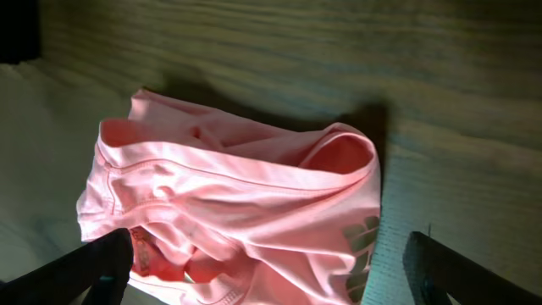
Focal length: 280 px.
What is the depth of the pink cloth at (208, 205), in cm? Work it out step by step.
Physical size ≈ 22.1 cm
Endpoints: (86, 185), (375, 234)
Size in pixels = √((375 − 86)² + (234 − 185)²) = 293 px
Depth = focal length × physical size ÷ size in pixels = 280 × 22.1 ÷ 293 = 21.1 cm
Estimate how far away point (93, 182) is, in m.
0.21
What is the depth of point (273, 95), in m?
0.22
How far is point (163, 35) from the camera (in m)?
0.24
